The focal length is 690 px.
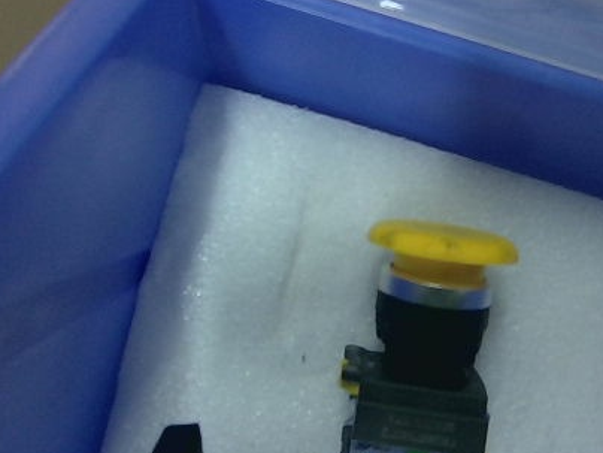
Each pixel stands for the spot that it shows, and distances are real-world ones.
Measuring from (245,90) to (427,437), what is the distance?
0.353 feet

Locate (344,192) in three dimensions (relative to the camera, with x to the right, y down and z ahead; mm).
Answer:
(12, -10, 200)

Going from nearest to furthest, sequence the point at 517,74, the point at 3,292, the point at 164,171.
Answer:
1. the point at 3,292
2. the point at 517,74
3. the point at 164,171

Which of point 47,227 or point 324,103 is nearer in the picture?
point 47,227

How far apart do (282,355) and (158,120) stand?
76mm

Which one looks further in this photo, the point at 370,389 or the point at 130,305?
the point at 130,305

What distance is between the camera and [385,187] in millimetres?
200

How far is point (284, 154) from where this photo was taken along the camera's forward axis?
0.656ft

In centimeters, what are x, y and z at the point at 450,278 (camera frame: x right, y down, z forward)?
(3.6, 1.3, 16.8)

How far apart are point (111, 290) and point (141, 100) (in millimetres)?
50

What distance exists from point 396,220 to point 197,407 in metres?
0.079

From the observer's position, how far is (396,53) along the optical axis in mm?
167

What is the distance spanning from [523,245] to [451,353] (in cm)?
4.5

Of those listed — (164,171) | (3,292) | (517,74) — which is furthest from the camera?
(164,171)

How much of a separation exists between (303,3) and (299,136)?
0.046 meters

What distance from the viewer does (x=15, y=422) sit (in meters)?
0.146

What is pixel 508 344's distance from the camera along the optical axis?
0.655ft

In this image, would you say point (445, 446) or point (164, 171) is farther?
point (164, 171)

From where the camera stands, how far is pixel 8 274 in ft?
0.405

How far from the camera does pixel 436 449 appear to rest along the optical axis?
170 mm

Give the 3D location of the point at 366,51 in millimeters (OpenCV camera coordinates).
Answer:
(16, -44, 170)

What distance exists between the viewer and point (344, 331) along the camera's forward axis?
7.96 inches

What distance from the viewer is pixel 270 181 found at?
201 mm
